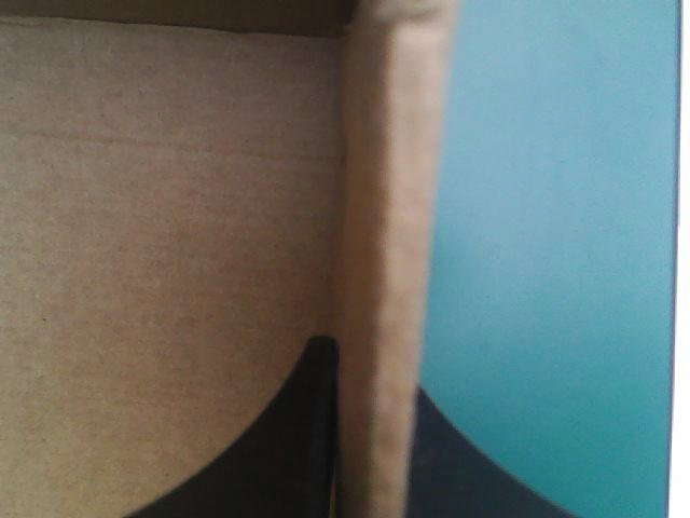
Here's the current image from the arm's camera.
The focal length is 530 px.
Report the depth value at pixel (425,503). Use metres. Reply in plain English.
The camera sees pixel (425,503) at a depth of 0.062 m.
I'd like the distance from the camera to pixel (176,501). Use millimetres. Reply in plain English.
Looking through the camera, pixel (176,501) is about 61 mm away.
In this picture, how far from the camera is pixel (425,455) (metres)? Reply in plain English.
From the viewpoint of this photo, pixel (425,455) is 0.074 m away.
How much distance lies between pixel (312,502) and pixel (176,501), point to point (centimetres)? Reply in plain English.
Taking depth into account, pixel (312,502) and pixel (176,501) are 1.5 cm apart.
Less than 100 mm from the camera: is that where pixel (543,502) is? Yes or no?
Yes.
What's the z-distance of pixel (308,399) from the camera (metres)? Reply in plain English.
Pixel (308,399) sits 0.089 m from the camera.
